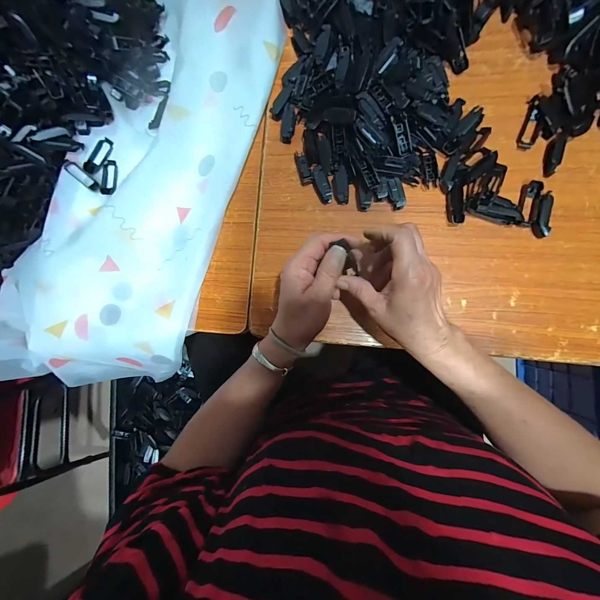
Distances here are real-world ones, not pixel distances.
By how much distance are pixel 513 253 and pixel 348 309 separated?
21.6cm

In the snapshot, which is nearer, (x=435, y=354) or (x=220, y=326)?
(x=435, y=354)

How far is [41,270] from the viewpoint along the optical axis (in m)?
0.396

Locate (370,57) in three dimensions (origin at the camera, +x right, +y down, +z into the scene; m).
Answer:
(0.086, -0.295, 0.338)

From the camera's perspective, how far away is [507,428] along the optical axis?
266 millimetres

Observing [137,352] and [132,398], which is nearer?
[137,352]

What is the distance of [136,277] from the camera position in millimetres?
406

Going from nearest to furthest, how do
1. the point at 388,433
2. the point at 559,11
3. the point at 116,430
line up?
the point at 388,433 < the point at 559,11 < the point at 116,430

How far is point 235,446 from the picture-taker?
0.987 ft

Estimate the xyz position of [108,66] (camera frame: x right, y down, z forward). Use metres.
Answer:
(-0.272, -0.333, 0.395)

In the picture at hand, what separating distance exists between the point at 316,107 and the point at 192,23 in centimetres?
22.1

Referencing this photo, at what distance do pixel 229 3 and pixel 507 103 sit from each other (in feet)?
1.282

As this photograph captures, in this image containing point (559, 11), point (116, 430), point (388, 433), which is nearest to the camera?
point (388, 433)

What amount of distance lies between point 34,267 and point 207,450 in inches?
14.41

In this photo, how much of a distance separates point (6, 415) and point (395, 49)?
3.523 feet

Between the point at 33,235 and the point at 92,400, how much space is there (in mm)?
828

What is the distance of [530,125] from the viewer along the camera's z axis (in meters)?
0.353

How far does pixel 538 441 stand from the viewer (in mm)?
258

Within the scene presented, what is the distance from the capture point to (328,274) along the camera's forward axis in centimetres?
28.1

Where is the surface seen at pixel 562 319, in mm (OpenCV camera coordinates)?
(313, 23, 331)

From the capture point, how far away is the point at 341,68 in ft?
1.123

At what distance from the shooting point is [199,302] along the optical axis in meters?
0.397

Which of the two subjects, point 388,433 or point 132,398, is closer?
point 388,433
